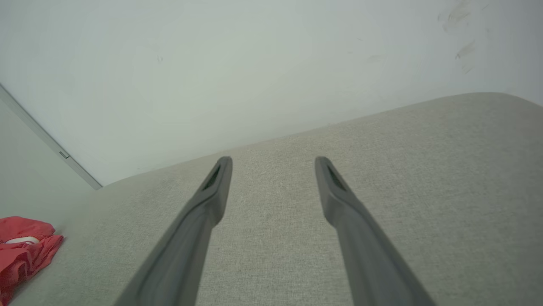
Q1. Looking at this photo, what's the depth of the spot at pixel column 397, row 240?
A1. 0.199 m.

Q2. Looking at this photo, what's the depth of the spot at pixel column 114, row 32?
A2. 0.552 m.

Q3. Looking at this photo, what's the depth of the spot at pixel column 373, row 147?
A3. 0.321 m.

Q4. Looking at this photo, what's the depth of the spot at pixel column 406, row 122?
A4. 0.350 m.

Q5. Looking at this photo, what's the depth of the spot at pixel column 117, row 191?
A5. 0.550 m.

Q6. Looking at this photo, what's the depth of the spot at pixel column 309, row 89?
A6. 0.565 m.

